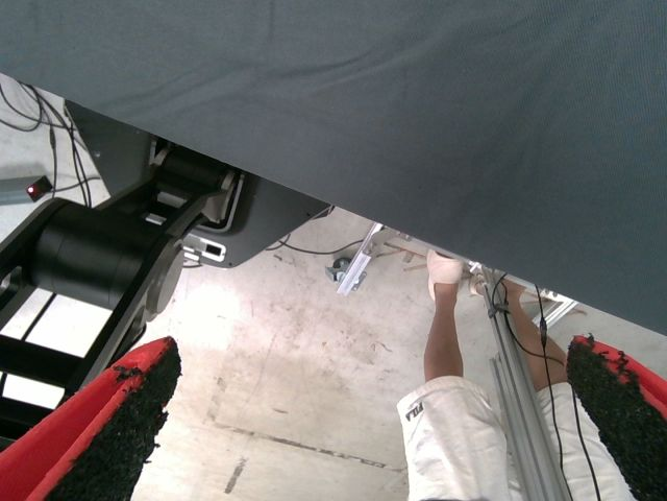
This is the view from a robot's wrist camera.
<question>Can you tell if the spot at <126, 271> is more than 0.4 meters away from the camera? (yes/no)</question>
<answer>yes</answer>
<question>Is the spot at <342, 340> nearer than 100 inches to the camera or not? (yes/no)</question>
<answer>yes</answer>
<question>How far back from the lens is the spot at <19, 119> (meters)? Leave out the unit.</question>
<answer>1.123</answer>
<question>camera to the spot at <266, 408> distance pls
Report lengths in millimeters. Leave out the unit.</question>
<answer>1869</answer>
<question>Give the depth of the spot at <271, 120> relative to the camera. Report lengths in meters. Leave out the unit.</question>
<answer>0.237</answer>
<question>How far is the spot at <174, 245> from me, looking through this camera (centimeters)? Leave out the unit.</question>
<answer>54.4</answer>
